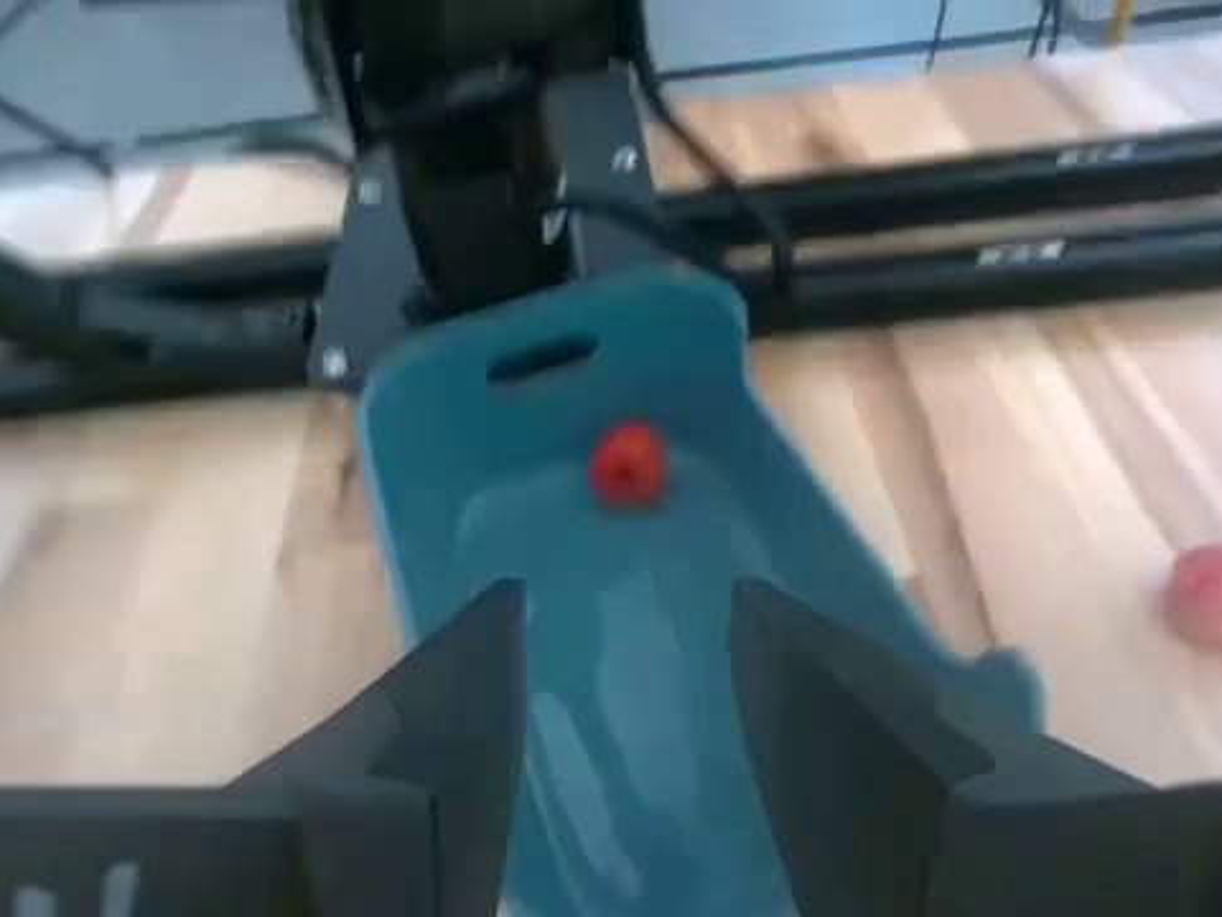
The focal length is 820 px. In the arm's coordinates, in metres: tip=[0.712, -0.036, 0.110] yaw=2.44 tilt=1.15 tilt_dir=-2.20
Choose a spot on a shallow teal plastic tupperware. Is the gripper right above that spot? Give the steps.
Shallow teal plastic tupperware: at (637, 829)
Where the gripper would land: (675, 866)
Gap right in the picture ≈ -0.008 m
Gap up in the picture ≈ 0.009 m
Picture right, in the arm's axes = (cos(yaw), sin(yaw)) = (cos(2.44), sin(2.44)) = (-0.764, 0.645)
Picture up, in the arm's axes = (-sin(yaw), cos(yaw)) = (-0.645, -0.764)
Move = gap right × picture right + gap up × picture up = -0.008 × (-0.764, 0.645) + 0.009 × (-0.645, -0.764) = (0.000, -0.012) m
Goal = tip + move = (0.712, -0.036) + (0.000, -0.012) = (0.712, -0.048) m
Length of the move = √(0.000² + (-0.012)²) = 0.012 m
Lined up (within 0.02 m)? 0.012 < 0.02, so yes
